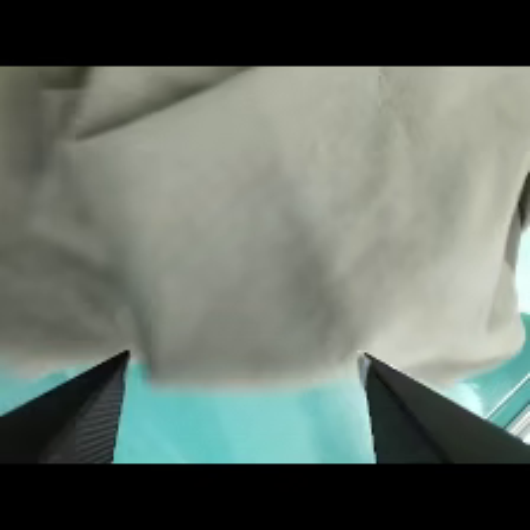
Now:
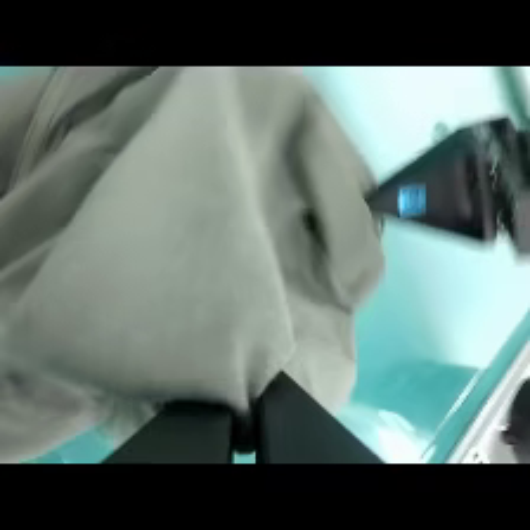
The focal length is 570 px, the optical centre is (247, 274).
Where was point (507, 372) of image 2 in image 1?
out of view
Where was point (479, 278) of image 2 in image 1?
out of view
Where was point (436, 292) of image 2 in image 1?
out of view
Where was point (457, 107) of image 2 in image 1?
out of view
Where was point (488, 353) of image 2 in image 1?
out of view
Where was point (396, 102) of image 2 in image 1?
out of view
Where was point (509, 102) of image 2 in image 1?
out of view
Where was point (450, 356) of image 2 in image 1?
out of view
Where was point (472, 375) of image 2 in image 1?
out of view
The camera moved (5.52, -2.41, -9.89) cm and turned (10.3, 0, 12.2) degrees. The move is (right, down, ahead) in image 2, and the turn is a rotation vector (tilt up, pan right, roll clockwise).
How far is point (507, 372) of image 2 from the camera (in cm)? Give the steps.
Same point in image 1: out of view, so can't triangulate
Estimated depth ≈ 61.1 cm
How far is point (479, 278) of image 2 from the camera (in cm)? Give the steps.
Same point in image 1: out of view, so can't triangulate
Estimated depth ≈ 58.4 cm
